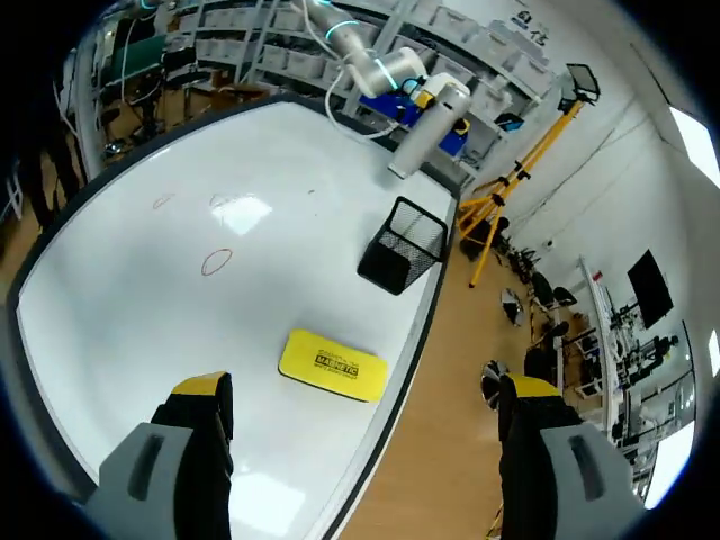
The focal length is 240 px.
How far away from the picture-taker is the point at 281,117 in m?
0.484

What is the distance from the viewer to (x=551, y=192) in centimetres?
178.4

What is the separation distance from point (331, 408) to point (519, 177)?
168.5cm

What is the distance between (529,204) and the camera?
78.36 inches

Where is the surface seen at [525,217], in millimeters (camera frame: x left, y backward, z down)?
(-1738, -2104, -630)

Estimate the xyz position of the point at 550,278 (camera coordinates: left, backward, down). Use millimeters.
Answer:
(-2392, -2396, 37)

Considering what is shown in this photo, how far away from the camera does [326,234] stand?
34.0 cm

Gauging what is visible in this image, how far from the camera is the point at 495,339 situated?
1.523 meters

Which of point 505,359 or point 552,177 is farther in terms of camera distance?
point 552,177

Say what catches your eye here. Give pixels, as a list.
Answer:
- whiteboard (125,305)

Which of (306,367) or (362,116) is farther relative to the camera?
(362,116)

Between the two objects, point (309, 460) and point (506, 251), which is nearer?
point (309, 460)

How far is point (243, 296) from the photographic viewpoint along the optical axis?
0.801ft

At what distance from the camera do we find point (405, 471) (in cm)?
83.8

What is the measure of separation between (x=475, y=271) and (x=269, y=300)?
186.1 centimetres

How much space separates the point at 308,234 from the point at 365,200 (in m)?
0.143

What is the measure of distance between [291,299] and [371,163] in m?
0.386

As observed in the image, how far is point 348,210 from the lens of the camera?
385 mm
